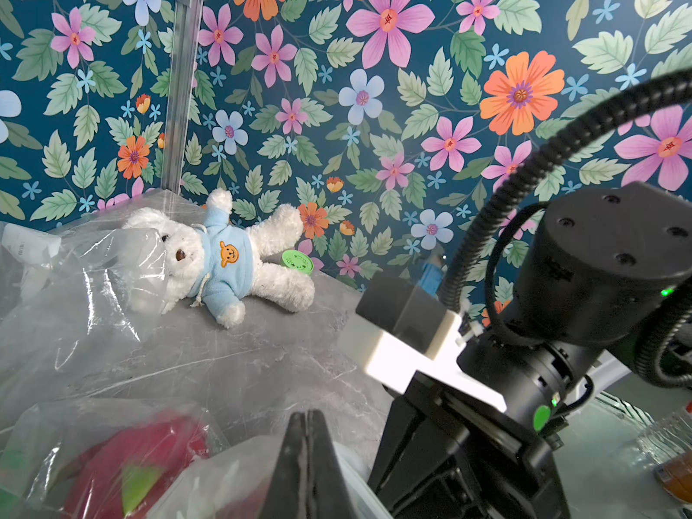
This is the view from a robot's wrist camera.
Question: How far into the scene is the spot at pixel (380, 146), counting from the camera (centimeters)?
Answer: 61.1

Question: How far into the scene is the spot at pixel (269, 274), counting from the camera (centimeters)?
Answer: 49.6

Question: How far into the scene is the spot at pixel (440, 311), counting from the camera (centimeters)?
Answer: 13.7

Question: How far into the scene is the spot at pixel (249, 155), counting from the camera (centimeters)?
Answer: 65.3

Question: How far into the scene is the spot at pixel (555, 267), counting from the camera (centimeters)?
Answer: 14.9

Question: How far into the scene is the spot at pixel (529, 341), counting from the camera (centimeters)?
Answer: 17.4

